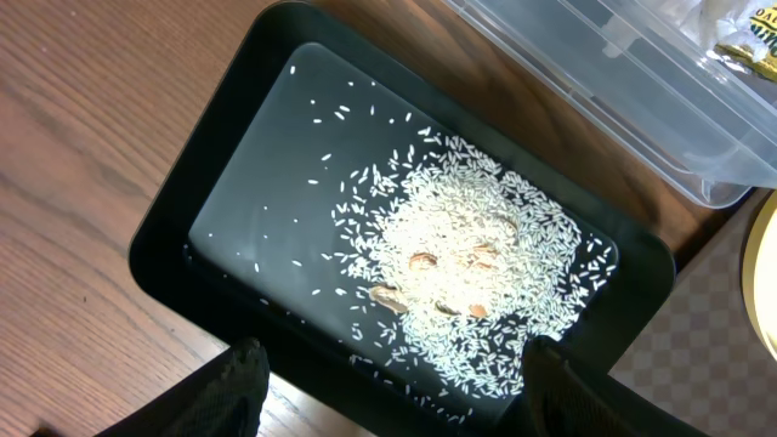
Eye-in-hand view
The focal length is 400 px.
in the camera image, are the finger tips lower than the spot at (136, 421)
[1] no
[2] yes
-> 1
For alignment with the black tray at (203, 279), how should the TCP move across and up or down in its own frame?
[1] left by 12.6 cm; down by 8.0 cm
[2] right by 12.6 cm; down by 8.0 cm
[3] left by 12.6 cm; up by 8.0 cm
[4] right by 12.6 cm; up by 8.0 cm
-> 1
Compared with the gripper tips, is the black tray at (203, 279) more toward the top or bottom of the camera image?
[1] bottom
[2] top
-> 2
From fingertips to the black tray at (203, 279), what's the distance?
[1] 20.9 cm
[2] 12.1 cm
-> 1
